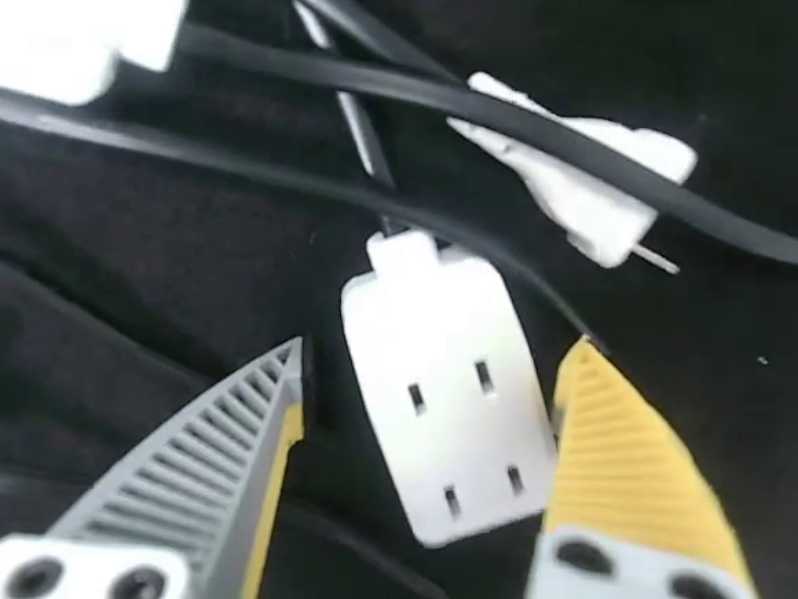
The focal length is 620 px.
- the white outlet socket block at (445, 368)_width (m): 0.03
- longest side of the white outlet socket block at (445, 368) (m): 0.06
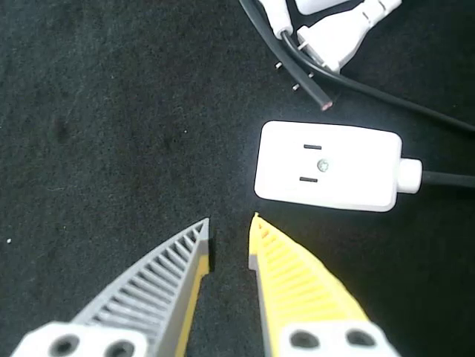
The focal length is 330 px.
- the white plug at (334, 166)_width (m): 0.03
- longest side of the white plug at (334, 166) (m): 0.06
